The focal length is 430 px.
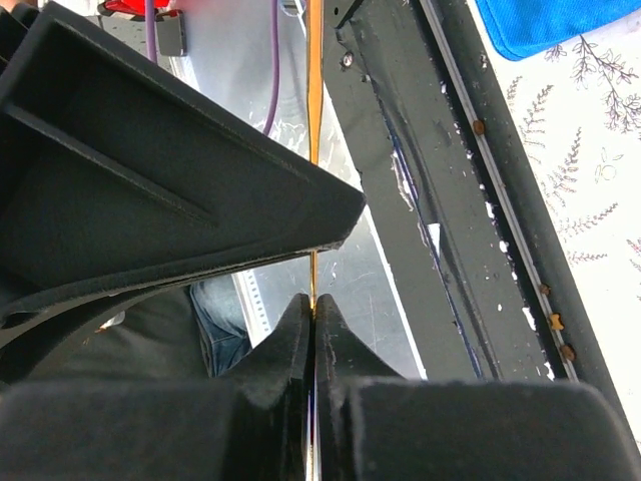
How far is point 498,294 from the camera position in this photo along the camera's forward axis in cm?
29.4

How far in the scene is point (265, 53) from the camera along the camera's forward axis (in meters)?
0.505

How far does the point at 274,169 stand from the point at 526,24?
18.6 cm

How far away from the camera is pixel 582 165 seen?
0.756 feet

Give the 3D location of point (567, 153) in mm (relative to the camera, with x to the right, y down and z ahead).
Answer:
(134, -47, 236)

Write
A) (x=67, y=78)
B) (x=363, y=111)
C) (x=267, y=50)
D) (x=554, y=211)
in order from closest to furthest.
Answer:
(x=67, y=78), (x=554, y=211), (x=363, y=111), (x=267, y=50)

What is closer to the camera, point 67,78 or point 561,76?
point 67,78

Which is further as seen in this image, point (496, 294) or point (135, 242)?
point (496, 294)

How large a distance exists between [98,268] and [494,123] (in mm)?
247

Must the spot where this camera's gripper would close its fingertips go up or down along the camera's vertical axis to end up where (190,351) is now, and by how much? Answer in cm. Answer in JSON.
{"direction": "down", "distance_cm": 25.5}

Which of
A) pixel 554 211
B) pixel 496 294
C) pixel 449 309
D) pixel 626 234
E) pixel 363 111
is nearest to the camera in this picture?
pixel 626 234

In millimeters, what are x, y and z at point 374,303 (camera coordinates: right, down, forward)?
(51, 60, 417)

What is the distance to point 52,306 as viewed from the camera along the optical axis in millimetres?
94

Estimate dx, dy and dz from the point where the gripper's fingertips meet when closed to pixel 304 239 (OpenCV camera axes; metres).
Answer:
(-0.002, -0.020, -0.043)

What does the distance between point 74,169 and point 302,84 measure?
14.92 inches

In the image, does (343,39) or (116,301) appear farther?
(343,39)

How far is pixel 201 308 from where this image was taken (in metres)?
1.094

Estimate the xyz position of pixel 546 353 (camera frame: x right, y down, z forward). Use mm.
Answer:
(142, 71, 271)

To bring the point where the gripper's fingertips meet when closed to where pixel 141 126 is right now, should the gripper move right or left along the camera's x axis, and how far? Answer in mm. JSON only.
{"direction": "left", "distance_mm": 41}

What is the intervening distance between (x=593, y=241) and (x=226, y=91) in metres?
0.540

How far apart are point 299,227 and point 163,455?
7.9 centimetres

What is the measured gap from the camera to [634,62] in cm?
20.1

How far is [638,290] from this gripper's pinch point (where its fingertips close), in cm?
17.8

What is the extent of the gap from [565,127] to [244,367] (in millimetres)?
228

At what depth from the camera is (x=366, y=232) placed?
406 mm

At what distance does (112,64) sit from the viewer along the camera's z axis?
0.100 meters

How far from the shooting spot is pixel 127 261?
4.05 inches
